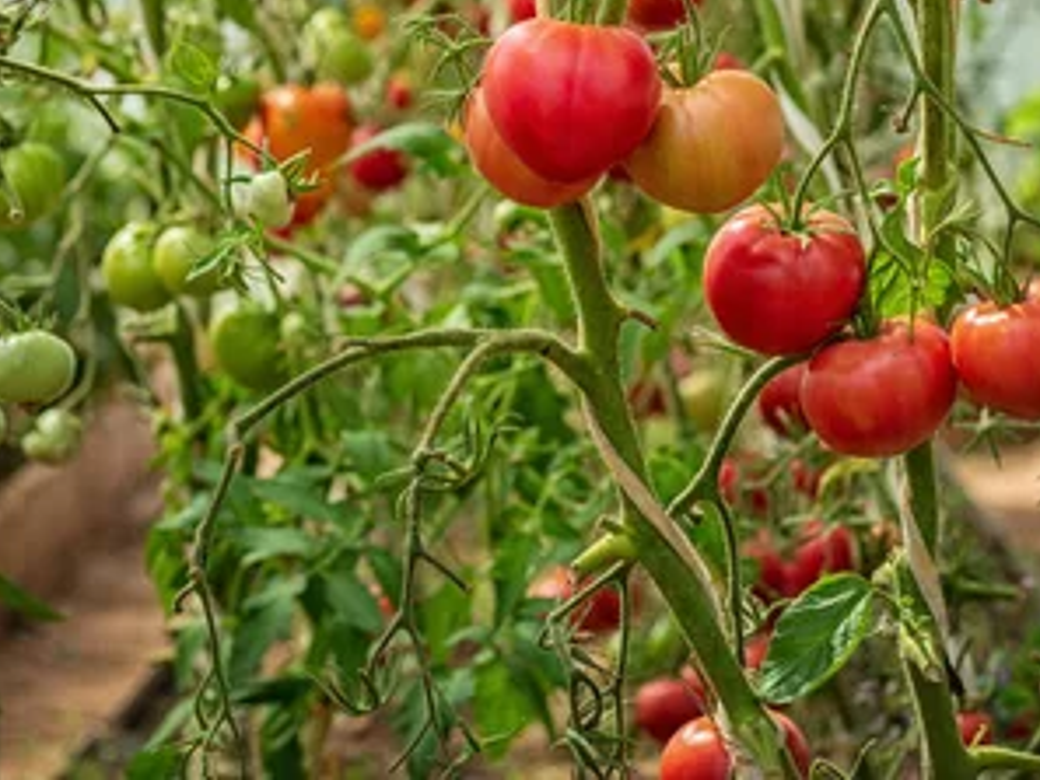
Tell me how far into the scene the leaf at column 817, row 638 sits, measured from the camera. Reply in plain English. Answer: Estimated at 1.51 metres.
